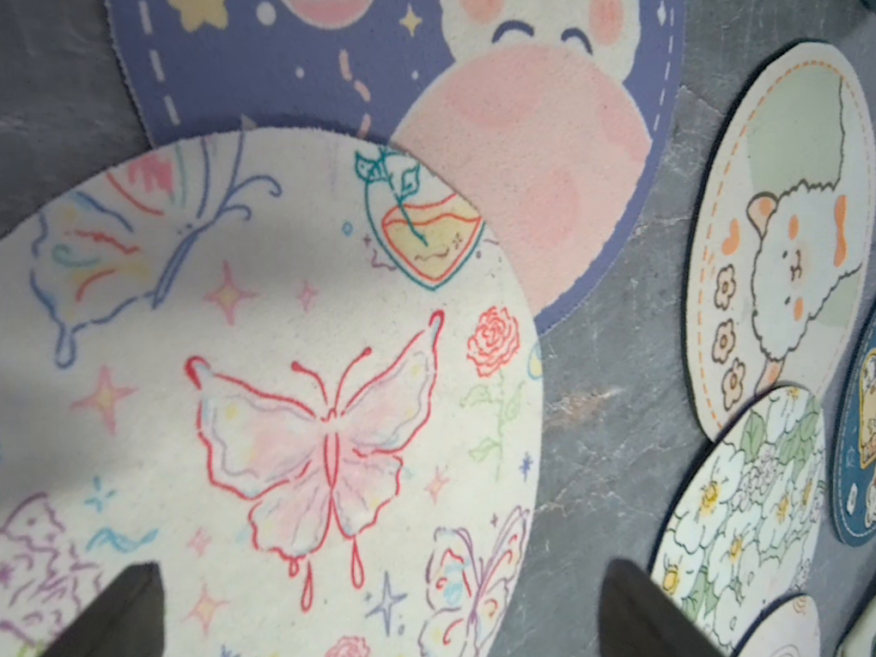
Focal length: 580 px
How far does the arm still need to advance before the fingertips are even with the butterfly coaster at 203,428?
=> 3.4cm
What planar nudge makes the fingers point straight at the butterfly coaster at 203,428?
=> Left 3.4cm, up 0.3cm
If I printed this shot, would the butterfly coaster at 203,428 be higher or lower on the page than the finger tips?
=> Higher
